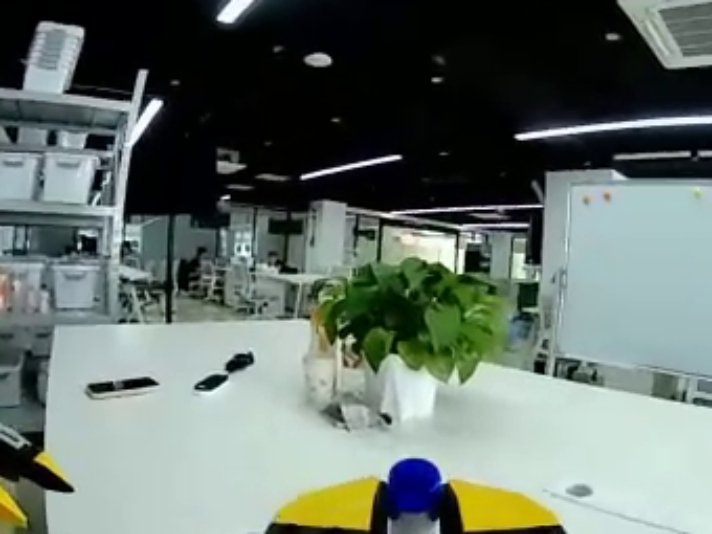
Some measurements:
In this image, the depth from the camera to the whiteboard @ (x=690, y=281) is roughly 101.8 cm.
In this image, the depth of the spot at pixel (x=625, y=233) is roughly 120.0 cm.
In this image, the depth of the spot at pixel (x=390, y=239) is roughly 556.3 cm.
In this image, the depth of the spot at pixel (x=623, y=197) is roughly 120.8 cm.
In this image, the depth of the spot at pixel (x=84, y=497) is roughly 40.7 cm.
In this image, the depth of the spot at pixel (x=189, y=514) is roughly 42.4 cm.
